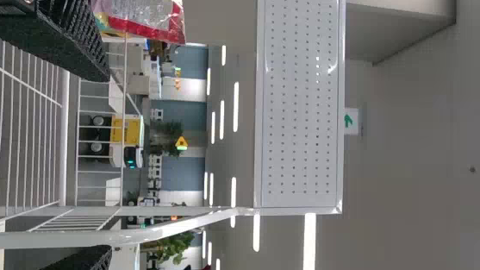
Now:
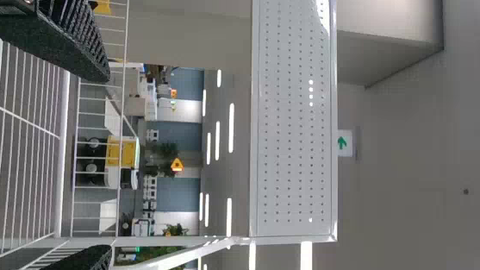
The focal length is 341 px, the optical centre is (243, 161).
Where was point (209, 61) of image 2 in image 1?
[214, 36]
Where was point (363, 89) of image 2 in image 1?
[370, 65]
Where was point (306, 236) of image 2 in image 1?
[310, 208]
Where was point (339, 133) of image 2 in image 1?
[345, 110]
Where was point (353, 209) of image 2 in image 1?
[358, 187]
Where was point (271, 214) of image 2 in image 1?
[276, 185]
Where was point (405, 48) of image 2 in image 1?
[415, 22]
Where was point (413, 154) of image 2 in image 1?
[420, 132]
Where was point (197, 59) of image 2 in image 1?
[201, 33]
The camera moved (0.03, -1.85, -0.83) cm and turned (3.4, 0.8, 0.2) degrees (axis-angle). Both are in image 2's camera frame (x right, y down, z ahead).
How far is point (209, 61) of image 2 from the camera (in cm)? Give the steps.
In image 1: (214, 36)
Lens distortion: small
Without the rotation = (214, 36) rotated by (-3.4, -0.8, -0.2) degrees = (209, 58)
Disparity in y = 58 - 61 = -3 px, too small to triangulate
Estimated depth ≈ 229.6 cm
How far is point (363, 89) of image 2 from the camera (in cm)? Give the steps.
In image 1: (370, 65)
Lens distortion: small
Without the rotation = (370, 65) rotated by (-3.4, -0.8, -0.2) degrees = (362, 87)
Disparity in y = 87 - 89 = -2 px, too small to triangulate
Estimated depth ≈ 279.2 cm
